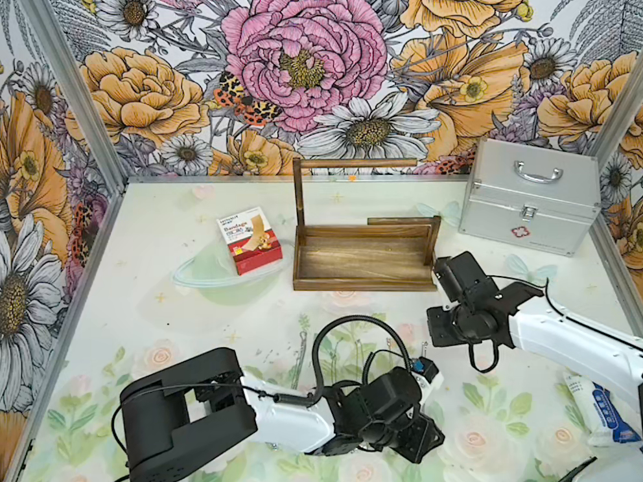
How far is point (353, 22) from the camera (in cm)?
96.6
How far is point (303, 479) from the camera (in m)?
0.808
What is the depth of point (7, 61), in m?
0.859
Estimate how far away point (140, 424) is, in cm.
47.9
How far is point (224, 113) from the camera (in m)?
1.133
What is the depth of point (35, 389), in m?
0.940
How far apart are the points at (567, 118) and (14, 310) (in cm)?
121.1
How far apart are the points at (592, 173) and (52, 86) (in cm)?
112.6
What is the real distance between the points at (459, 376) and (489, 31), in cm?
67.9
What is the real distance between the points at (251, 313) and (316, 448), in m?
0.428
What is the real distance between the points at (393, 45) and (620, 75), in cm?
50.1
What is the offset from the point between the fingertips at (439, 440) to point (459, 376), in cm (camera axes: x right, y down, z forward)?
6.0, -7.3, 10.6
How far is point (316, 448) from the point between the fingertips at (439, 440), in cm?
28.5
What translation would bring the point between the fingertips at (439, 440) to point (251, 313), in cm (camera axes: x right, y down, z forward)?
-34.5, -17.4, 19.7
